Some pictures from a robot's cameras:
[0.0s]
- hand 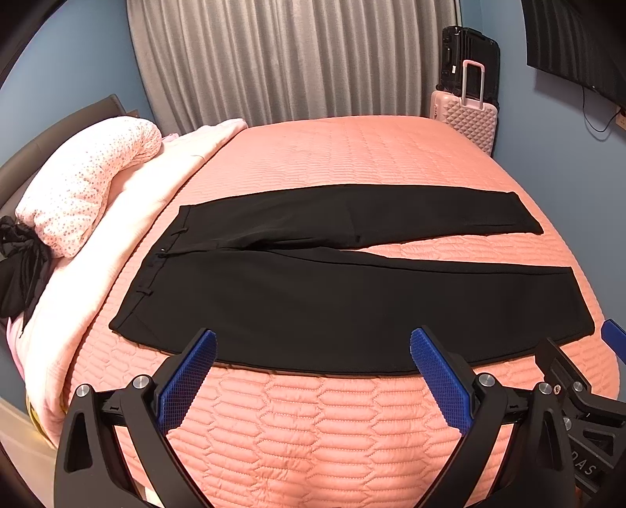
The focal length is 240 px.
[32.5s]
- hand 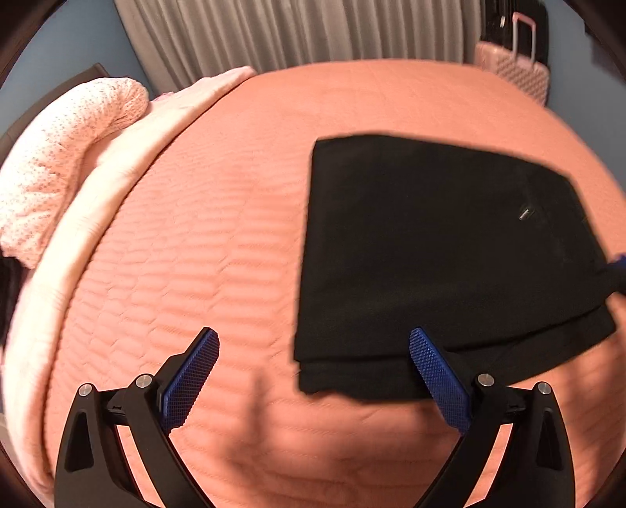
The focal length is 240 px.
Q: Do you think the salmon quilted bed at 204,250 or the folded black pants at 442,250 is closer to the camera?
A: the folded black pants
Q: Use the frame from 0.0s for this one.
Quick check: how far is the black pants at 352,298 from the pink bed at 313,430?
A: 0.203 m
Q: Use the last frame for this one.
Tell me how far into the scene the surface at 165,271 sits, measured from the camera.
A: 0.235 m
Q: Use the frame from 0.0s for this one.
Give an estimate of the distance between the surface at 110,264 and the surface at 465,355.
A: 0.751 m
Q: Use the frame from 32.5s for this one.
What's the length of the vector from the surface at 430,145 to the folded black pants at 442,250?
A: 0.145 m
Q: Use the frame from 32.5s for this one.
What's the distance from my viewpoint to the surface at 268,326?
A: 0.182 m
